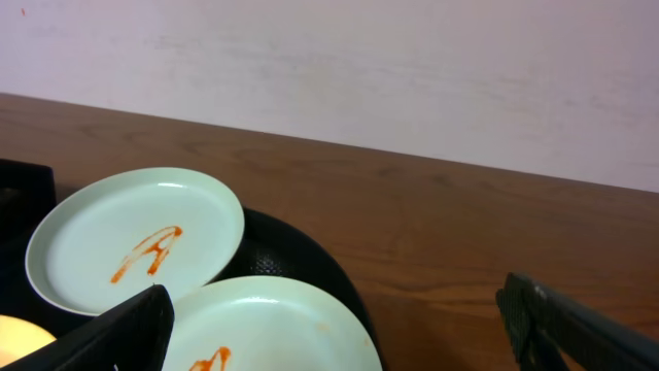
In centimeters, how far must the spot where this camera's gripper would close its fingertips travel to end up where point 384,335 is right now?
21.4

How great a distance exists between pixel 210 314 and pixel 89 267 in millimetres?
125

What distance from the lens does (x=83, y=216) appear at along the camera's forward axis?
331 mm

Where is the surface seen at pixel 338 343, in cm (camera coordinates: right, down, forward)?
(0.9, 11.9, 24.8)

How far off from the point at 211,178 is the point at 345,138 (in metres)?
0.297

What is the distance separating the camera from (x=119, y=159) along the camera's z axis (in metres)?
0.497

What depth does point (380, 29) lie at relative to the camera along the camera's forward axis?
0.516 metres

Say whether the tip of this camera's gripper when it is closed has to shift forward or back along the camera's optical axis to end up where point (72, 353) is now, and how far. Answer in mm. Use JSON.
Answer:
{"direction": "back", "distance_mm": 34}

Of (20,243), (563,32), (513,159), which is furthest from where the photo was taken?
(513,159)

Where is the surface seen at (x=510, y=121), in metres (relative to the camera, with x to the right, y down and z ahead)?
(0.310, -0.106, 0.560)

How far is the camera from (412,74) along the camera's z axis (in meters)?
0.543

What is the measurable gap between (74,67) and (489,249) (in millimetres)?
783

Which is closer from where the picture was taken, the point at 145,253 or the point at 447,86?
the point at 145,253

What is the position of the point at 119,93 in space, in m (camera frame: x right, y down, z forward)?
(-0.405, -0.178, 0.649)

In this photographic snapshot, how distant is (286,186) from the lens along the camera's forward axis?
0.478m

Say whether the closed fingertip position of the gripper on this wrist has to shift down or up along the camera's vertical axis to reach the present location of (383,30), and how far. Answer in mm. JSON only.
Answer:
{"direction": "up", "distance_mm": 273}

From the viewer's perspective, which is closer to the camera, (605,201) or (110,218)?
(110,218)

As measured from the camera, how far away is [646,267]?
395mm

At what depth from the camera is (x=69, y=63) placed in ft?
2.089

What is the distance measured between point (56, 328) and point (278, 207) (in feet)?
0.795

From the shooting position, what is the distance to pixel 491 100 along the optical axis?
0.546 m

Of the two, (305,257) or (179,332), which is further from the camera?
(305,257)

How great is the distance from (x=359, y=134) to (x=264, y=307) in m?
0.401

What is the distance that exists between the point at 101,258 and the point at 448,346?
1.039 feet

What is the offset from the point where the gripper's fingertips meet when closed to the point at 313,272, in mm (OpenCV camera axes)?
(-12, 51, 230)

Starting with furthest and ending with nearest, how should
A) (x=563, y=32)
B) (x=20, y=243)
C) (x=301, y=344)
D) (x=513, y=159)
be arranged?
(x=513, y=159) → (x=563, y=32) → (x=20, y=243) → (x=301, y=344)

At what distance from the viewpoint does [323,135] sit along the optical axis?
2.032 feet
